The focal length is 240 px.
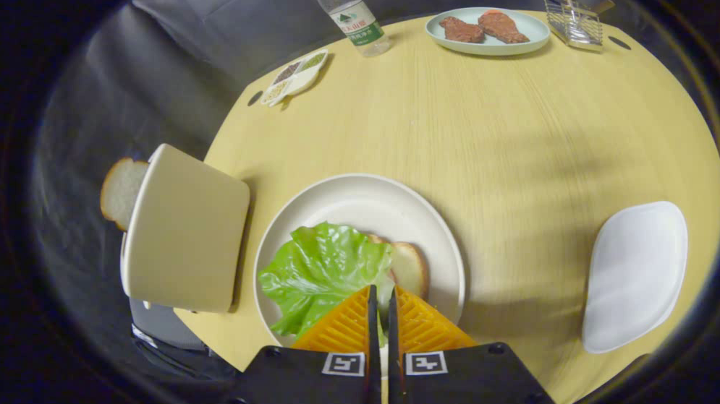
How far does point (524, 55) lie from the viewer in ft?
0.695

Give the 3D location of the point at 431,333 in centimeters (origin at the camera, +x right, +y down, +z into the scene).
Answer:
(3.0, 6.9, 8.8)

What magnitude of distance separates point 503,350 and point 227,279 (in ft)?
1.041

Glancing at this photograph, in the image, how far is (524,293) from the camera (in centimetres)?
13.8

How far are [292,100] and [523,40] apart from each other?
1.401ft

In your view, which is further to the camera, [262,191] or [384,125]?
[262,191]

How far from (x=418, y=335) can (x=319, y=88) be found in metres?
0.442

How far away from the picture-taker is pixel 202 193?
0.258 m

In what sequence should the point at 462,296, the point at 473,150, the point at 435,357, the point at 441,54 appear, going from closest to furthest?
the point at 435,357, the point at 462,296, the point at 473,150, the point at 441,54

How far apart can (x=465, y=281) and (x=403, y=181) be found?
122 mm

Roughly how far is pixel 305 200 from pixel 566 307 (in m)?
0.271

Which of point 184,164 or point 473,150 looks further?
point 184,164

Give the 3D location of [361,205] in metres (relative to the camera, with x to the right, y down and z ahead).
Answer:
(0.001, 0.004, 0.228)

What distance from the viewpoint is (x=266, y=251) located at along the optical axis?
24.2 centimetres

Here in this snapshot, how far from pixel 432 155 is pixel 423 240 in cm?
10.0

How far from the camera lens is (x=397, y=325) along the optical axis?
0.323 ft

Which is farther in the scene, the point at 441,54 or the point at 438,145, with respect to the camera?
the point at 441,54

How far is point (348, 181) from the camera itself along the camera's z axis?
0.226 metres

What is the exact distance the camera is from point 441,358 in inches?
2.42

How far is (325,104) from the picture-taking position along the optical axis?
1.158 ft

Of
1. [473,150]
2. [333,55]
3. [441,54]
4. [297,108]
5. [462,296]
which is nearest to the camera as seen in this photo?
[462,296]

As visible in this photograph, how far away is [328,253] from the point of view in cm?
19.7

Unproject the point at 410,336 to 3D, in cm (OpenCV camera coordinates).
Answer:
(2.1, 6.9, 8.8)
